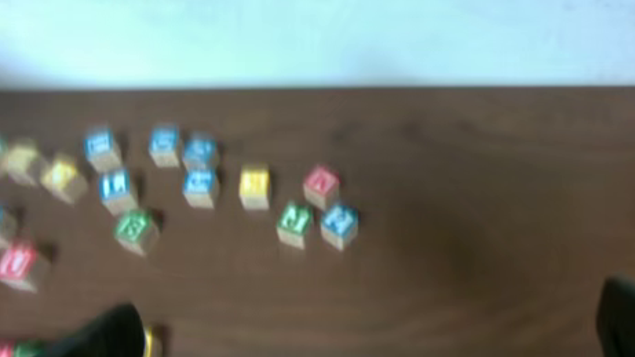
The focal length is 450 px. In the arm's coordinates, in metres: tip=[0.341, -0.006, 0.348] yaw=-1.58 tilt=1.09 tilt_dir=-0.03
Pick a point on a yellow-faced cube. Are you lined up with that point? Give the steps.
Yellow-faced cube: at (255, 174)
Spot straight below the gripper: below the picture
Error right in the picture ≈ -0.105 m
Error up in the picture ≈ 0.270 m
Picture right, in the arm's axes = (cos(yaw), sin(yaw)) = (cos(-1.58), sin(-1.58)) = (-0.009, -1.000)
Picture up, in the arm's axes = (-sin(yaw), cos(yaw)) = (1.000, -0.009)
Move = error right × picture right + error up × picture up = -0.105 × (-0.009, -1.000) + 0.270 × (1.000, -0.009) = (0.271, 0.103) m
New position = tip + move = (0.341, -0.006) + (0.271, 0.103) = (0.612, 0.097) m
Distance to move = √(0.271² + 0.103²) = 0.290 m
Lined up (within 0.02 m)? 0.290 ≥ 0.02, so no
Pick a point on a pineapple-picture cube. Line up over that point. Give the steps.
Pineapple-picture cube: at (295, 222)
Spot straight below the gripper: below the picture
Error right in the picture ≈ -0.056 m
Error up in the picture ≈ 0.210 m
Picture right, in the arm's axes = (cos(yaw), sin(yaw)) = (cos(-1.58), sin(-1.58)) = (-0.009, -1.000)
Picture up, in the arm's axes = (-sin(yaw), cos(yaw)) = (1.000, -0.009)
Move = error right × picture right + error up × picture up = -0.056 × (-0.009, -1.000) + 0.210 × (1.000, -0.009) = (0.211, 0.054) m
New position = tip + move = (0.341, -0.006) + (0.211, 0.054) = (0.552, 0.048) m
Distance to move = √(0.211² + 0.054²) = 0.218 m
Lined up before the move (within 0.02 m)? 0.218 ≥ 0.02, so no
